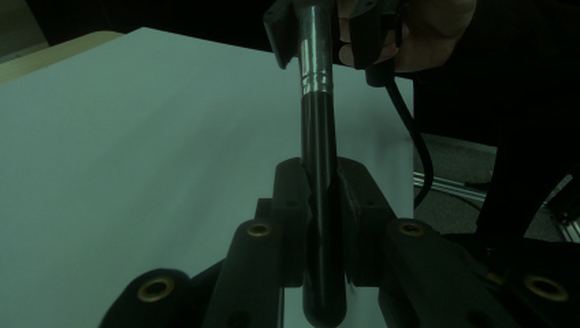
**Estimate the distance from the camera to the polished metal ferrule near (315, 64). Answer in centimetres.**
10.0

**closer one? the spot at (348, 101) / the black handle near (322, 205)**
black handle near (322, 205)

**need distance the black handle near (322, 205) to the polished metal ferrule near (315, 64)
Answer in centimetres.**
4.8

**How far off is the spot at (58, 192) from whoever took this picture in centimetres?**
24.5

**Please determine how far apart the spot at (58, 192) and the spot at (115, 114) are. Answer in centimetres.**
12.2

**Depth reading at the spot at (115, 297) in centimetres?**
18.6

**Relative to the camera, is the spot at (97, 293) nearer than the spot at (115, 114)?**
yes

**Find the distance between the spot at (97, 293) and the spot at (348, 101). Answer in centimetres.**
34.0

